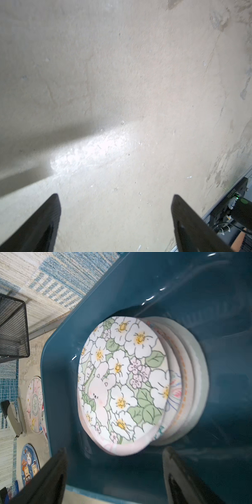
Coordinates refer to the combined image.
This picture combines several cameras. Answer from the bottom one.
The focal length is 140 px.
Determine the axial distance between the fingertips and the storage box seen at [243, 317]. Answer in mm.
98 mm along the approach axis.
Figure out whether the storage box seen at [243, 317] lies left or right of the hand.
Right for the storage box seen at [243, 317].
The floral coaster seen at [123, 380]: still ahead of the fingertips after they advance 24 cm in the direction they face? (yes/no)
No
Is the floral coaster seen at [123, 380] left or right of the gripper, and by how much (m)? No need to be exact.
I'd say 0.01 m right.
